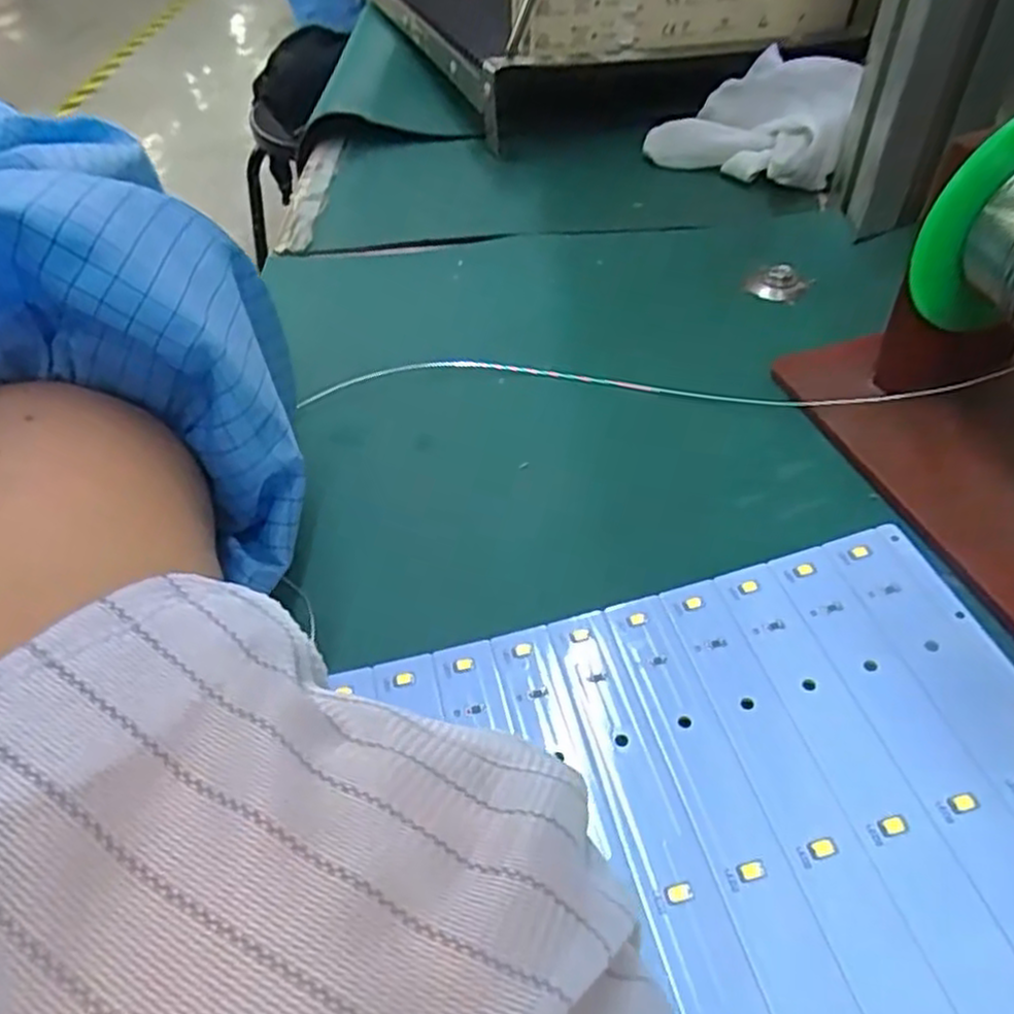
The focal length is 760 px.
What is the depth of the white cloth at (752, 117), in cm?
37.9
